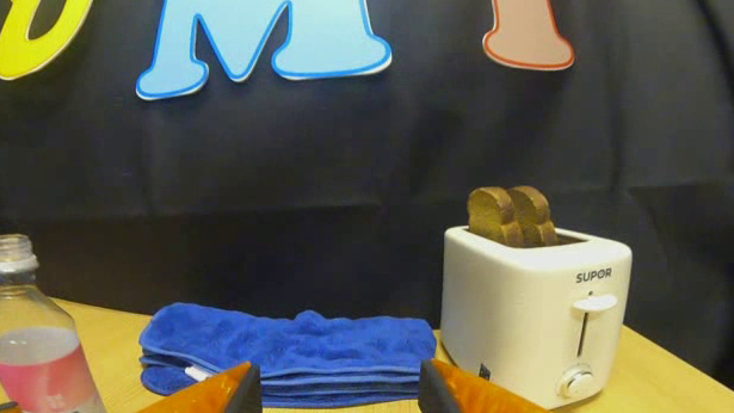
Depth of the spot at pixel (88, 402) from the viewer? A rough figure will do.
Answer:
approximately 0.13 metres
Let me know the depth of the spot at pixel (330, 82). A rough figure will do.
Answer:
approximately 0.45 metres
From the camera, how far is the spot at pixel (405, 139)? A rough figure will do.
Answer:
approximately 0.47 metres
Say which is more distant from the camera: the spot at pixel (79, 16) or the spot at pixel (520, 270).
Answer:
the spot at pixel (79, 16)
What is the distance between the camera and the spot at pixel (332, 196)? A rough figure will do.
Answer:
approximately 0.47 metres
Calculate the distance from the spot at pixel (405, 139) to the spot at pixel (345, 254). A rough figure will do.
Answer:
approximately 0.18 metres
